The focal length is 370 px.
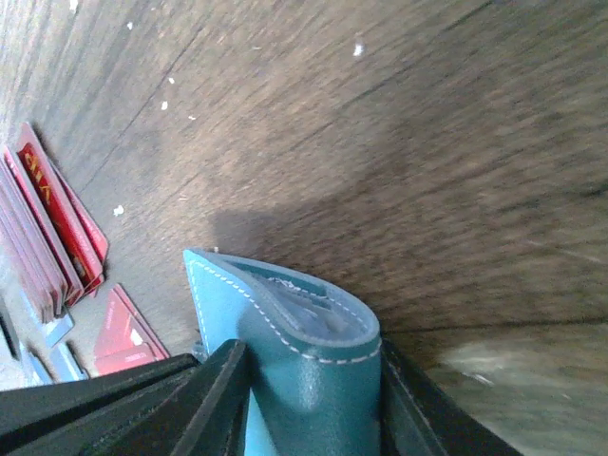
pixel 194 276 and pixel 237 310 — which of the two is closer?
pixel 237 310

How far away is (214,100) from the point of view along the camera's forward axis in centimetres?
10.5

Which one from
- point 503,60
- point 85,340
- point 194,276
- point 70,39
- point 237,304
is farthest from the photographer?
point 85,340

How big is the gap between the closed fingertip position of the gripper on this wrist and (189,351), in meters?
0.08

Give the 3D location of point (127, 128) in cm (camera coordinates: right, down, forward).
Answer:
(-6.4, -3.6, 13.5)

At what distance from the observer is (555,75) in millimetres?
58

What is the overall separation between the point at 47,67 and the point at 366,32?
15.2cm

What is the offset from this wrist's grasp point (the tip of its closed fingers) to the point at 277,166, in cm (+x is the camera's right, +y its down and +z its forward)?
(-0.8, -5.1, 0.2)

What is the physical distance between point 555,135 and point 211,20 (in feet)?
0.28

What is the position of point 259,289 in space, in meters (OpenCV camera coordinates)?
(-0.010, 0.015, 0.088)

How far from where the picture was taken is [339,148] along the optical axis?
8.5cm

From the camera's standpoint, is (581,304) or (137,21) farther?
(137,21)

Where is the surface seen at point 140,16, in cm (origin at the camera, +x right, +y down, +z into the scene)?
(-5.0, -6.5, 11.3)

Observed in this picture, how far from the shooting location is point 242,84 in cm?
9.7

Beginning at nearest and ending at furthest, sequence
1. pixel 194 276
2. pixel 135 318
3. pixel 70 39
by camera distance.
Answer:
pixel 194 276
pixel 70 39
pixel 135 318

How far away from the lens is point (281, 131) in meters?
0.09

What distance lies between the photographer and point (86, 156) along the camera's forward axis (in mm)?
160

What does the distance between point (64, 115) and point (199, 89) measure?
95 millimetres

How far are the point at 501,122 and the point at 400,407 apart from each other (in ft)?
0.18

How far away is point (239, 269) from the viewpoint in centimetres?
10.0

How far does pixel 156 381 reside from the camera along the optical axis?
0.12 m

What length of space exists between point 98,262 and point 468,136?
0.583 feet

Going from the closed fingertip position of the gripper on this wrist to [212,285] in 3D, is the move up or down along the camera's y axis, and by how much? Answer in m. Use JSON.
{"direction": "up", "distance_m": 0.018}

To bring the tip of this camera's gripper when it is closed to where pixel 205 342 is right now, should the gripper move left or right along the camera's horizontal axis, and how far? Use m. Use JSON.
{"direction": "left", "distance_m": 0.032}

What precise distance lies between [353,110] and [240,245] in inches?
2.21

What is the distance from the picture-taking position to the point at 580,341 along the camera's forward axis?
0.07 meters
